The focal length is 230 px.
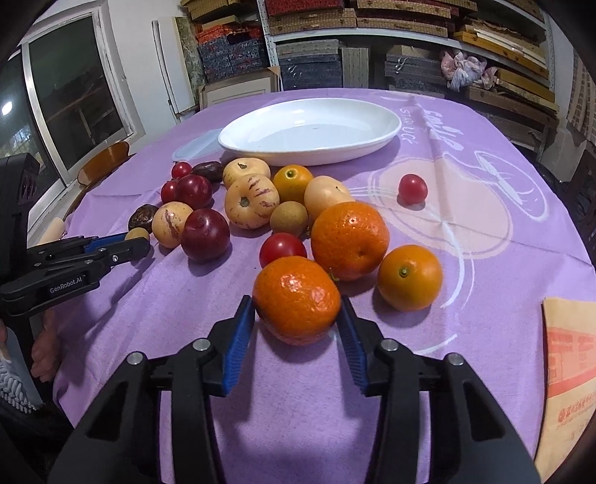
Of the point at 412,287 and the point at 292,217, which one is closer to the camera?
the point at 412,287

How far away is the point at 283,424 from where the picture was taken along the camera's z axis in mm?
90

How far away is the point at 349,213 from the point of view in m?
0.126

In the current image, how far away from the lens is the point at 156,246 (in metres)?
0.197

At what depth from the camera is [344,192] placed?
0.539 ft

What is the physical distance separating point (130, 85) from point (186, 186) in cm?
147.0

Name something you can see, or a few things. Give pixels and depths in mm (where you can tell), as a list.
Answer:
- orange-printed paper envelope (570, 372)
- red cherry tomato (282, 248): 134 mm
- lone cherry tomato (412, 188): 173 mm
- orange mandarin (297, 299): 98 mm
- smooth orange citrus (409, 277): 101 mm

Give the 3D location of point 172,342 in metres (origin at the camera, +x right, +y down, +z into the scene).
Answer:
(-0.082, 0.065, 0.128)

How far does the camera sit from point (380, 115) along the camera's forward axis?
0.960 feet

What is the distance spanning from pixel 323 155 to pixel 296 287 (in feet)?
0.501

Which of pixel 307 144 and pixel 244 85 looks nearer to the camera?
pixel 307 144

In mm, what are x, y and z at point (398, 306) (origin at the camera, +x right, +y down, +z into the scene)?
(56, 33, 111)

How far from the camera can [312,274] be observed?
10.6cm

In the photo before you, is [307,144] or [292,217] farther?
[307,144]

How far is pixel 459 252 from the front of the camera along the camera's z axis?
0.142 m

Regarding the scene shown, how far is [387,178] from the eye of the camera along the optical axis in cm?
21.5

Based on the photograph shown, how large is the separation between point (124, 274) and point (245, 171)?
15.6cm

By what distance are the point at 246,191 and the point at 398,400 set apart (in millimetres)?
163
